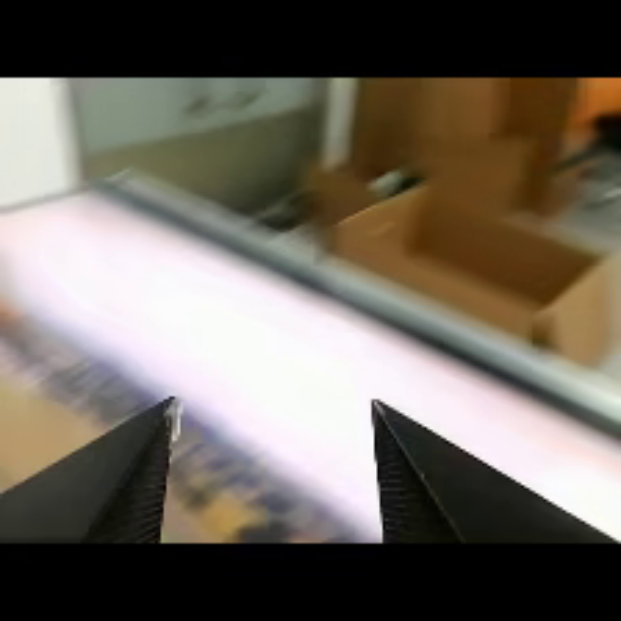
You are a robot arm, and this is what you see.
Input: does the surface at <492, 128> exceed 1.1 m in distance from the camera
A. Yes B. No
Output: A
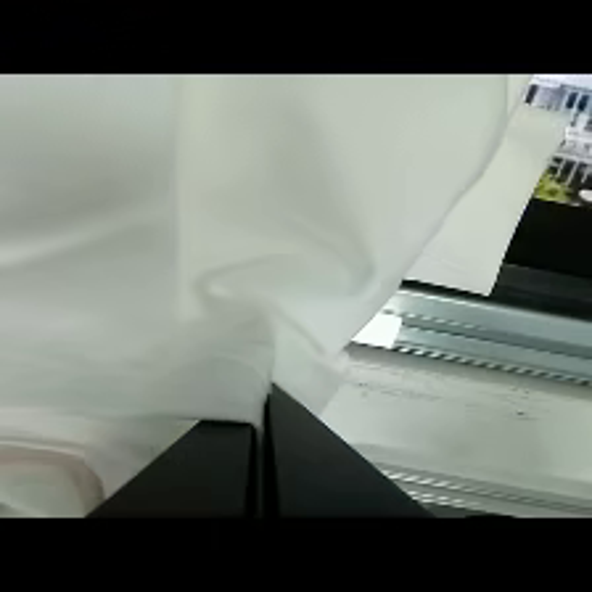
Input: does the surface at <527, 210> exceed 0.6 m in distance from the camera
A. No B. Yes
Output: A
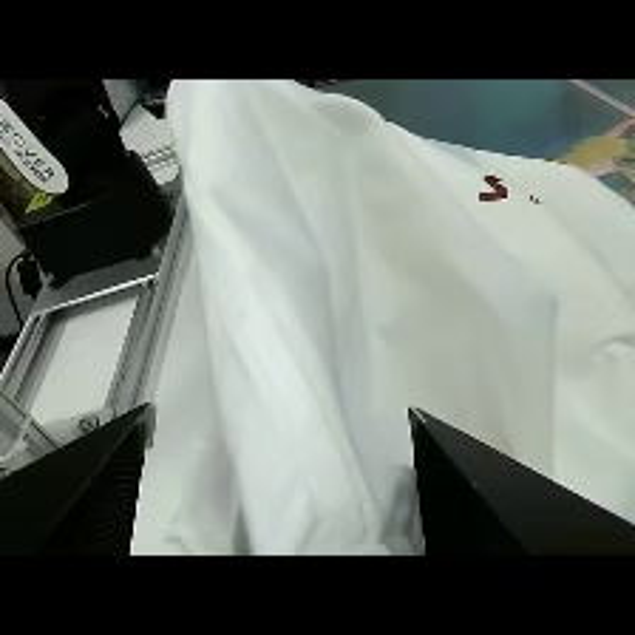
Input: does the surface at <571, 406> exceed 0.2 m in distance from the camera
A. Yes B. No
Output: A
